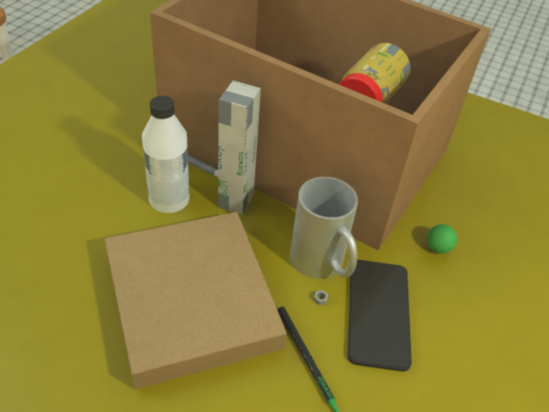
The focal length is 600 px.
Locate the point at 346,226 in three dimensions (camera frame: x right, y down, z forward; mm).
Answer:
(86, 24, 717)

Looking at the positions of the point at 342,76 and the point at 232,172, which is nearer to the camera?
the point at 232,172

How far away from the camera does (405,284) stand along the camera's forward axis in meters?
0.773

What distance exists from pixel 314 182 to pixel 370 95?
13.8 cm

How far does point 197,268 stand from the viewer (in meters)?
0.733

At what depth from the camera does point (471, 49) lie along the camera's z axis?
0.778 meters

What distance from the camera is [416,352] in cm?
71.4

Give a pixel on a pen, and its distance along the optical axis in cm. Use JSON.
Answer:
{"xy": [308, 358], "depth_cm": 68.7}

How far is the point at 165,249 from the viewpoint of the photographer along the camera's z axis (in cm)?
75.0

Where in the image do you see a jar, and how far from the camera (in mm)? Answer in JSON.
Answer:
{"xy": [379, 73], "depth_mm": 777}

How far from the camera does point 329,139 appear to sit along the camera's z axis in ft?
2.449

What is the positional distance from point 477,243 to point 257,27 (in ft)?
1.673

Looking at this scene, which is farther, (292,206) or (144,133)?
(292,206)

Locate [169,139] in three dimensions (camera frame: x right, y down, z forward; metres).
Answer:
(-0.132, -0.084, 0.752)

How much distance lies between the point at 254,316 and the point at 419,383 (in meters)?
0.204

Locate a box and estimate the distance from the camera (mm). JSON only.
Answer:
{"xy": [237, 145], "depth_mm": 758}

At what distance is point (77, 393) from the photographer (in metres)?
0.648

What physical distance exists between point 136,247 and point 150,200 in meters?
0.108

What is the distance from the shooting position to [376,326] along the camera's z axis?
2.380ft

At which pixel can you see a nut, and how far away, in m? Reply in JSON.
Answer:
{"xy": [320, 301], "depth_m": 0.745}

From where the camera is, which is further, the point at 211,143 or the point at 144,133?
the point at 211,143
